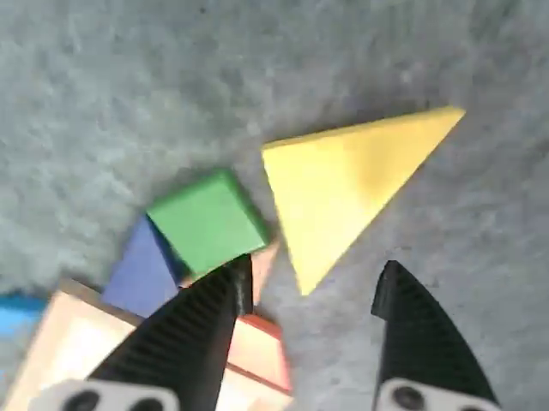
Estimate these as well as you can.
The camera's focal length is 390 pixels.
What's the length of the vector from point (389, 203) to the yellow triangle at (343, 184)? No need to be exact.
3 centimeters.
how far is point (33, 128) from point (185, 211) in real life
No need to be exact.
7 centimeters.
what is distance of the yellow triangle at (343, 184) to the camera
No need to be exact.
13 centimeters.
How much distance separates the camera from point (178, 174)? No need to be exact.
15 centimeters.
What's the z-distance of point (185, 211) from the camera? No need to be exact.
15 centimeters.
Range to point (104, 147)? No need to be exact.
15 centimeters.
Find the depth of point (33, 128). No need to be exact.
15 centimeters.
